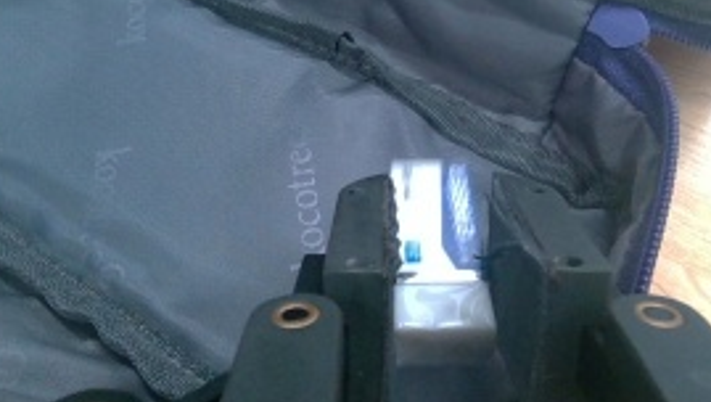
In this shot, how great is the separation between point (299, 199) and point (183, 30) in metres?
0.071

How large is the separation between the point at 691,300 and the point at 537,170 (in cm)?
4.8

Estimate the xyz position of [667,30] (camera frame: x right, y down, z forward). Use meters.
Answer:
(0.072, -0.039, 0.127)

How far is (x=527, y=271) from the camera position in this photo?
0.078 meters

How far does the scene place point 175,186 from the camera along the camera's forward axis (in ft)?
0.477

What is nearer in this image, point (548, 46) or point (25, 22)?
point (548, 46)

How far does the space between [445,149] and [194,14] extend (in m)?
0.089

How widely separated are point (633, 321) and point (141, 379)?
89 mm

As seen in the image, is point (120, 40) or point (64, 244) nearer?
point (64, 244)

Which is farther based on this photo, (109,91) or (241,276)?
(109,91)

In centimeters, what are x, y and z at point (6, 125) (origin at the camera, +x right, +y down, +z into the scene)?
(-9.0, -2.0, 15.4)

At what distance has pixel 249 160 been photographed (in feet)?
0.489

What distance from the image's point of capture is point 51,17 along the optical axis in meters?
0.177

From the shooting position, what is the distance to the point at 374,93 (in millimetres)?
159

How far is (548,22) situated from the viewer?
0.136 m

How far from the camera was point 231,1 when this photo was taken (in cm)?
17.5

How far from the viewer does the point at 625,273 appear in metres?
0.081
